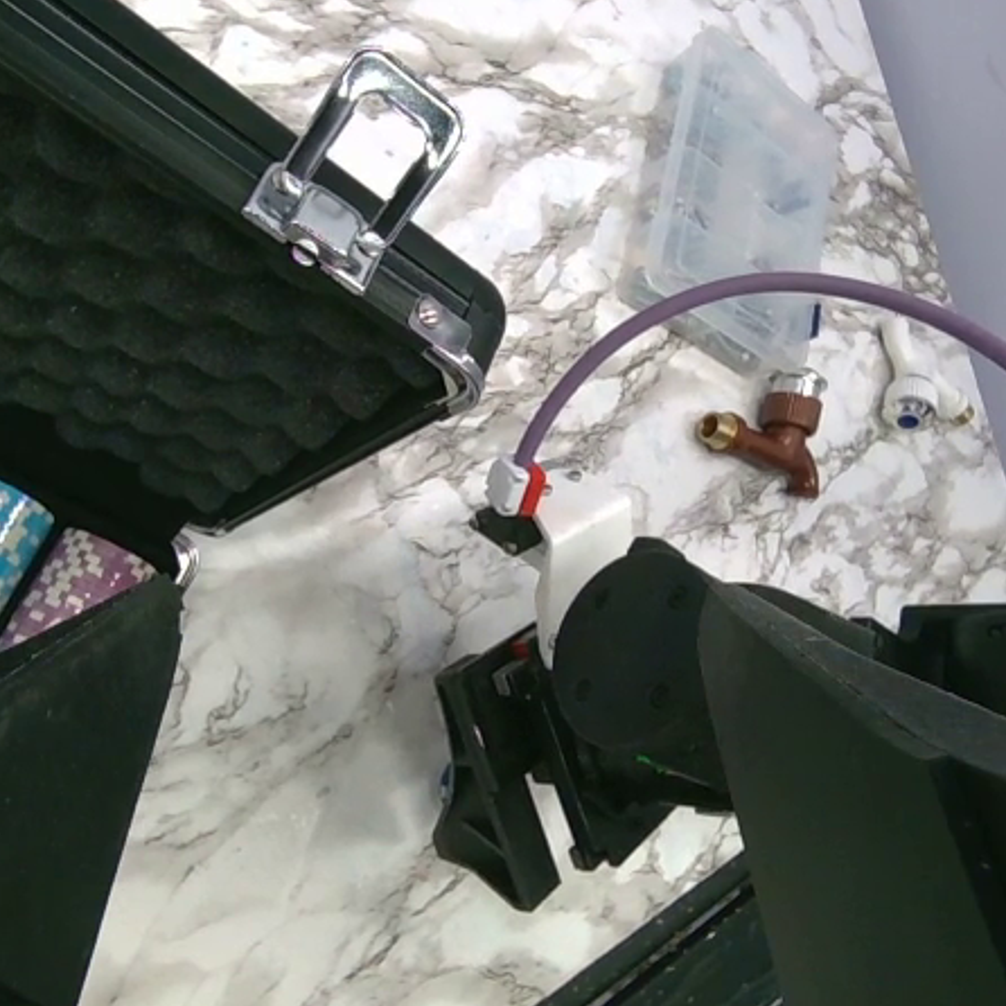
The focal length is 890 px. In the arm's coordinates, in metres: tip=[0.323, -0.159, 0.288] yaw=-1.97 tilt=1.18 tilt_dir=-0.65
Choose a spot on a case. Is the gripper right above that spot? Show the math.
Case: at (50, 265)
Where the gripper would land: (126, 666)
Gap right in the image ~ -0.058 m
Gap up in the image ~ 0.098 m
Image right, in the arm's axes = (cos(yaw), sin(yaw)) = (cos(-1.97), sin(-1.97)) = (-0.389, -0.921)
Image up, in the arm's axes = (-sin(yaw), cos(yaw)) = (0.921, -0.389)
Move = gap right * image right + gap up * image up = -0.058 * (-0.389, -0.921) + 0.098 * (0.921, -0.389) = (0.113, 0.015) m
New position = tip + move = (0.323, -0.159) + (0.113, 0.015) = (0.436, -0.144) m
Distance to move = sqrt(0.113**2 + 0.015**2) = 0.114 m
Lined up (within 0.02 m)? 0.114 >= 0.02, so no
